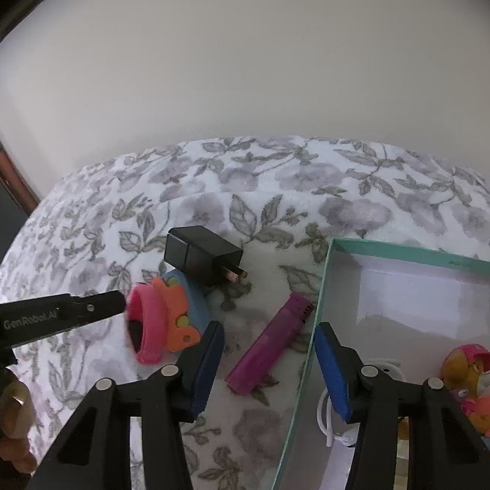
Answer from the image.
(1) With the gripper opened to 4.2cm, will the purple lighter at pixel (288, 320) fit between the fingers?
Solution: Yes
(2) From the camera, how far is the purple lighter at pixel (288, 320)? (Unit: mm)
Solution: Approximately 157mm
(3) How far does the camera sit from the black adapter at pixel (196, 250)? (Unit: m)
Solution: Approximately 0.162m
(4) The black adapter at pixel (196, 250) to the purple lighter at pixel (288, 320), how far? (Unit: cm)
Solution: Approximately 8.2cm
